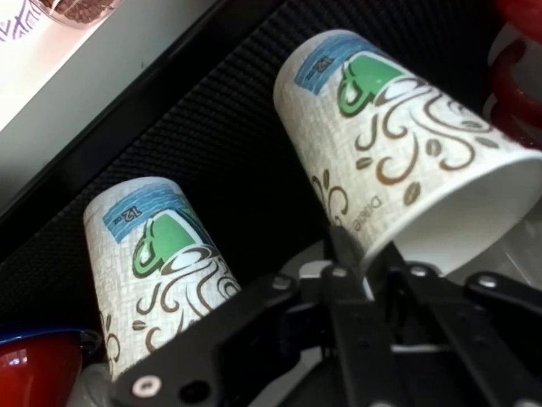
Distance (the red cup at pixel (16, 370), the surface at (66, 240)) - 4.9 inches
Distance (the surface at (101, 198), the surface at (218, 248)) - 6.1 inches
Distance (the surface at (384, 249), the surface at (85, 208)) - 6.8 inches
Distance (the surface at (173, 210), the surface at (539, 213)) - 13.7 inches
